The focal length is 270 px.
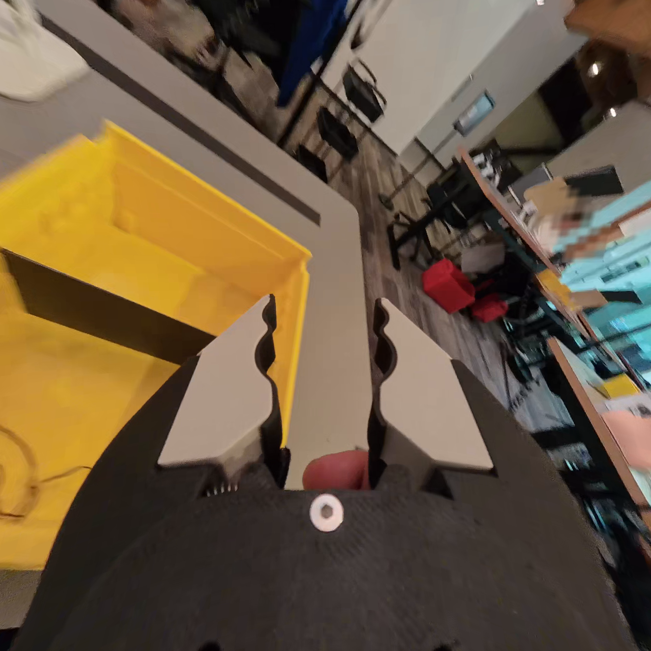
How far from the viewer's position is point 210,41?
1.374m

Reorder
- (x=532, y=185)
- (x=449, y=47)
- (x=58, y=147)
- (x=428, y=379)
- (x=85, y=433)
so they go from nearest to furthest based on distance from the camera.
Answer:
(x=428, y=379) < (x=85, y=433) < (x=58, y=147) < (x=532, y=185) < (x=449, y=47)

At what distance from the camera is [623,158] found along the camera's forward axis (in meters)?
4.919

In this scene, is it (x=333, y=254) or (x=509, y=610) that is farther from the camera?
(x=333, y=254)

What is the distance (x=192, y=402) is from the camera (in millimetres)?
75

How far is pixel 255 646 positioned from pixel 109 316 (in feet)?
0.811

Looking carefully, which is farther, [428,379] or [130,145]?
[130,145]

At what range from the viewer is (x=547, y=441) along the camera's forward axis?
1.131 meters

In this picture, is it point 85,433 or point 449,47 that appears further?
point 449,47

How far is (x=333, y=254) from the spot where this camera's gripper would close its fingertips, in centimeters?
42.8

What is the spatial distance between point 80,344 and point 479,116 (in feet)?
10.861

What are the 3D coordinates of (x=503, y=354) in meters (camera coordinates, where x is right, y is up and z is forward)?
(2.075, -0.334, 3.180)

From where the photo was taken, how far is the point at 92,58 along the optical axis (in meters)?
0.403

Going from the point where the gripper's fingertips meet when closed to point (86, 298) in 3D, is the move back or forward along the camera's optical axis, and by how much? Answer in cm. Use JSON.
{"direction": "forward", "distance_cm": 4.7}

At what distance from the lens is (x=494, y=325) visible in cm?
347.4

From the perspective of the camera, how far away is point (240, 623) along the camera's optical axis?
0.125 ft

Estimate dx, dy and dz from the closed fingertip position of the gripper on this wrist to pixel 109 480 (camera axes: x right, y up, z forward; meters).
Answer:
(-0.046, -0.048, -0.095)

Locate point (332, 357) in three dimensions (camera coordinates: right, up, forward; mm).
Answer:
(11, -49, 417)

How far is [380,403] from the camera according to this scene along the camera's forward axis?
0.076 m

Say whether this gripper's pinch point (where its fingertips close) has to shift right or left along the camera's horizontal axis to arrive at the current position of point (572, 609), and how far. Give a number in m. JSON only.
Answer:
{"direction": "right", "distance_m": 0.036}

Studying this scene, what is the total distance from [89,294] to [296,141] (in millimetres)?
2741

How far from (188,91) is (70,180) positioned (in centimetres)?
45.1

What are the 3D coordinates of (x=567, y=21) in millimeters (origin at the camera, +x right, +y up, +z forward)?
(4295, 5390, 4849)

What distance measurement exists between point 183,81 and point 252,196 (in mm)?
278

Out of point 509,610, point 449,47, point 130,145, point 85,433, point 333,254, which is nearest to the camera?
point 509,610

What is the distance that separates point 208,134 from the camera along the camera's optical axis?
1.606 feet

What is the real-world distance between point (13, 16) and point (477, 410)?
0.655 m
